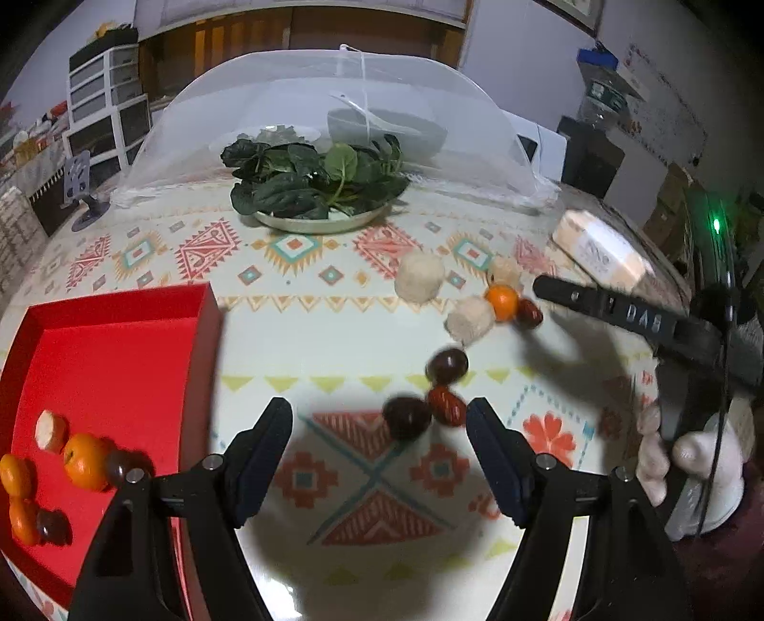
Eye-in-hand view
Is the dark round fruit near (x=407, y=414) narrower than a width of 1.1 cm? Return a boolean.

false

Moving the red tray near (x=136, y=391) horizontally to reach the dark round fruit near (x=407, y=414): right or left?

right

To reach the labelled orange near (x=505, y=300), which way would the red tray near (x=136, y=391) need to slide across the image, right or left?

right

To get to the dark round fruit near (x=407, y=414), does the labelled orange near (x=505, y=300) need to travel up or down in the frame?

down

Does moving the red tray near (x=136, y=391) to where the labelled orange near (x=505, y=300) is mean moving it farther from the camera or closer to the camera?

farther

